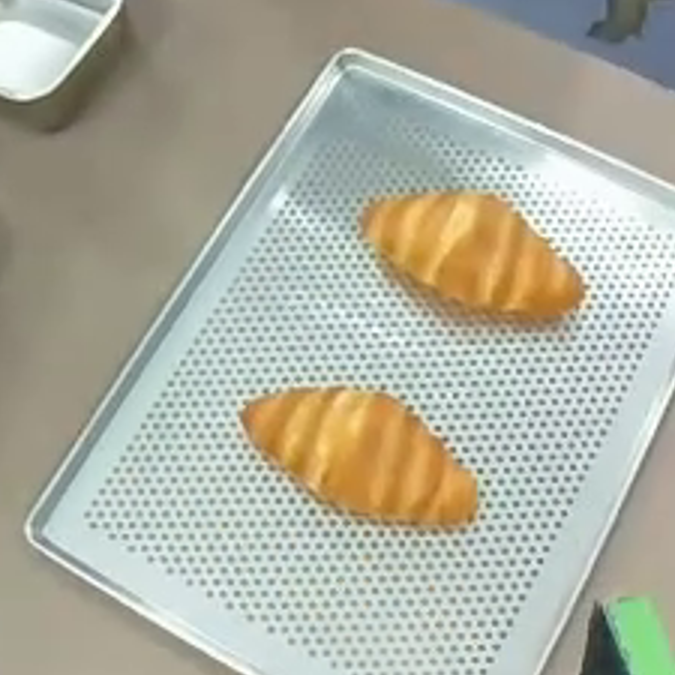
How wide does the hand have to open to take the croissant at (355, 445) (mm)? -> Somewhere near 70 millimetres.
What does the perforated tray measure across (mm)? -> It measures about 310 millimetres.
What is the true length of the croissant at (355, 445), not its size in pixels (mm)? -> Estimated 141 millimetres.
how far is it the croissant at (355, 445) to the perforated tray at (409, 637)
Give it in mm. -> Somewhere around 117 millimetres.
